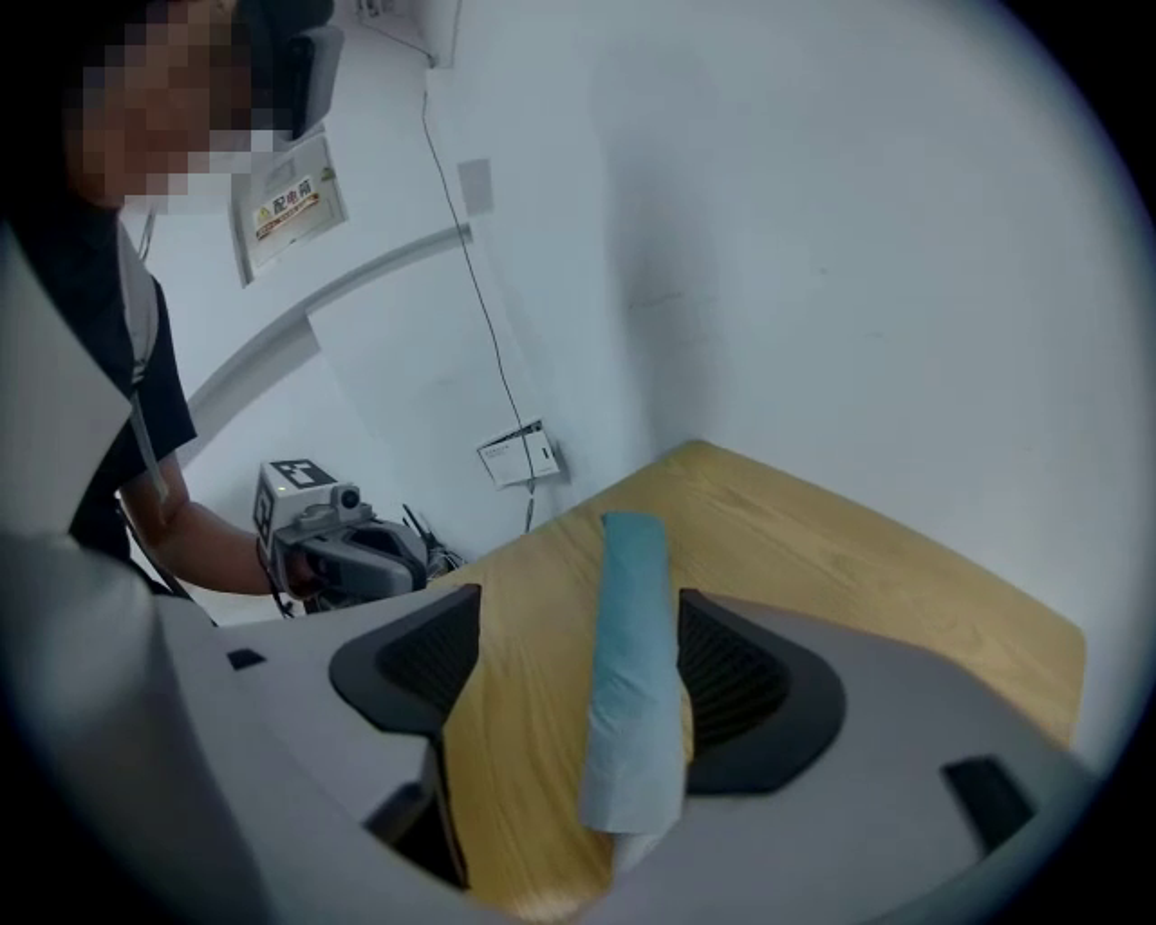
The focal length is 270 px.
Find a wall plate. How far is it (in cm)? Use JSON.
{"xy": [517, 454], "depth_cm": 108.2}
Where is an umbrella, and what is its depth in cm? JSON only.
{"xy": [634, 680], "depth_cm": 14.6}
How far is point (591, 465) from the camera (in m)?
1.024
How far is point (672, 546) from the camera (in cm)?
29.6
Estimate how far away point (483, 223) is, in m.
0.762
